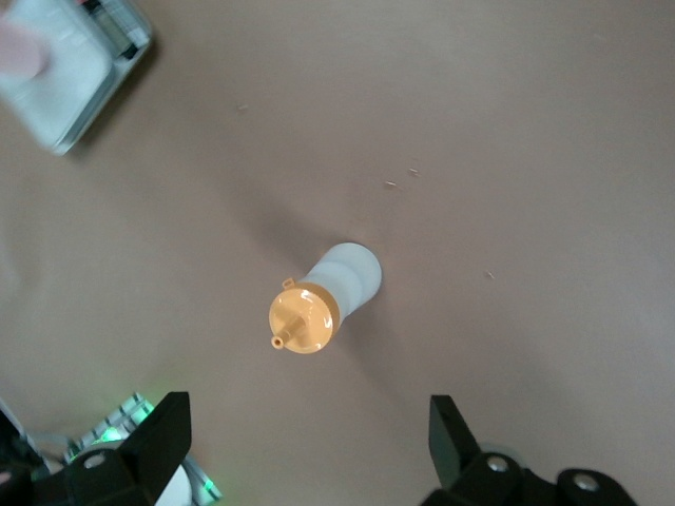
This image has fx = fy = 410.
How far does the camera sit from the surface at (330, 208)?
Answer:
I'd estimate 45.2 cm.
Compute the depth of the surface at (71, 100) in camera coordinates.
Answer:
Looks like 47.7 cm.
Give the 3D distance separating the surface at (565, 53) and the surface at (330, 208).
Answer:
26.5 cm
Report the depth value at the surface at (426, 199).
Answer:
Roughly 42.2 cm from the viewpoint.
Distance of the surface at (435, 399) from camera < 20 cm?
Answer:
yes
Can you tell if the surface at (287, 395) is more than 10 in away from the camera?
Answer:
yes
